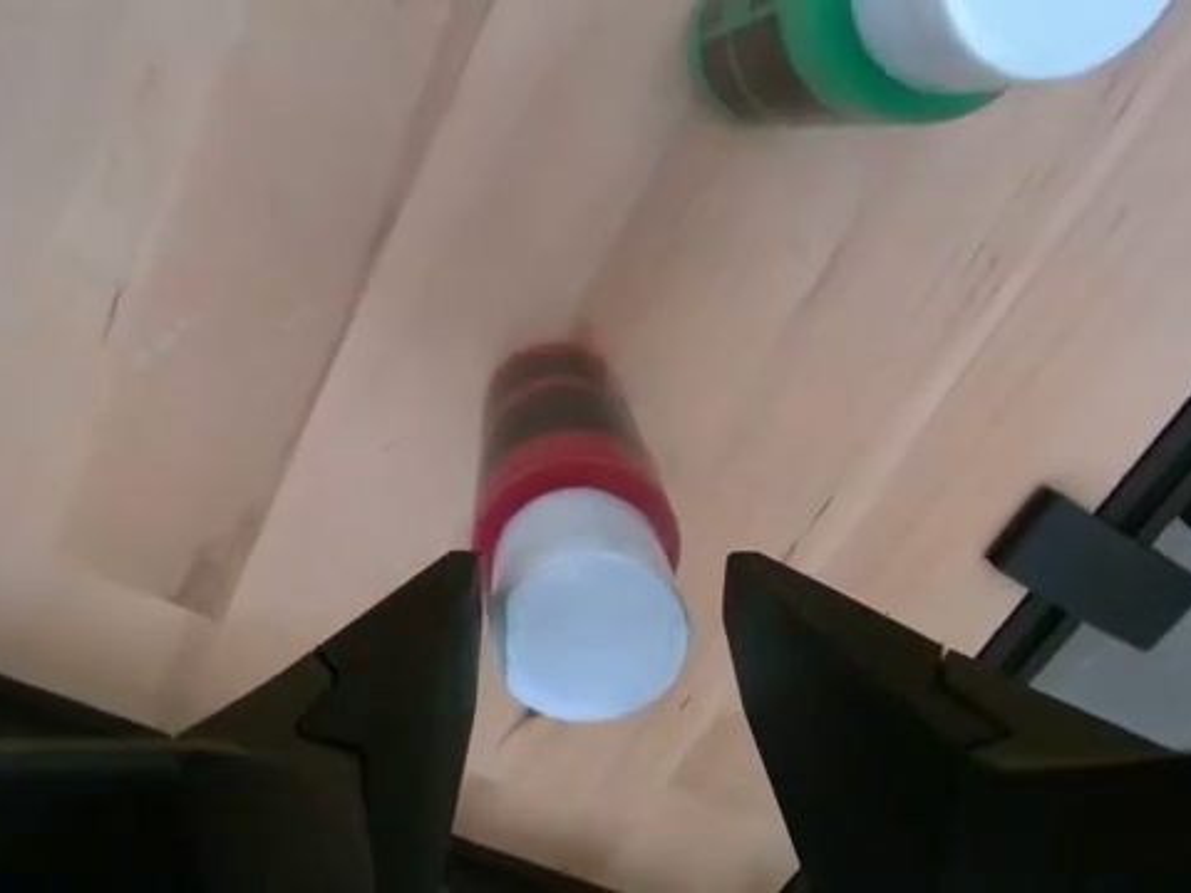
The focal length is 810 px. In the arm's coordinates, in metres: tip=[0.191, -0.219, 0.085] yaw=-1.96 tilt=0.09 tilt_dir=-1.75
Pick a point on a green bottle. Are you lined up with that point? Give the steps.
Green bottle: at (854, 58)
Where the gripper would land: (609, 592)
Error right in the image: about 0.031 m
Error up in the image: about 0.068 m
Image right, in the arm's axes = (cos(yaw), sin(yaw)) = (cos(-1.96), sin(-1.96)) = (-0.379, -0.925)
Image up, in the arm's axes = (-sin(yaw), cos(yaw)) = (0.925, -0.379)
Move = error right * image right + error up * image up = 0.031 * (-0.379, -0.925) + 0.068 * (0.925, -0.379) = (0.051, -0.054) m
Goal = tip + move = (0.191, -0.219) + (0.051, -0.054) = (0.242, -0.273) m
Length of the move = sqrt(0.051^2 + (-0.054)^2) = 0.074 m
Lined up (within 0.02 m)? 0.074 >= 0.02, so no
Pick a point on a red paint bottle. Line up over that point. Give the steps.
Red paint bottle: at (574, 472)
Where the gripper would land: (609, 592)
Error right in the image: about -0.003 m
Error up in the image: about 0.010 m
Image right, in the arm's axes = (cos(yaw), sin(yaw)) = (cos(-1.96), sin(-1.96)) = (-0.379, -0.925)
Image up, in the arm's axes = (-sin(yaw), cos(yaw)) = (0.925, -0.379)
Move = error right * image right + error up * image up = -0.003 * (-0.379, -0.925) + 0.010 * (0.925, -0.379) = (0.010, -0.001) m
Goal = tip + move = (0.191, -0.219) + (0.010, -0.001) = (0.201, -0.220) m
Length of the move = sqrt(0.010^2 + (-0.001)^2) = 0.010 m
Already lined up (within 0.02 m)? 0.010 < 0.02, so yes
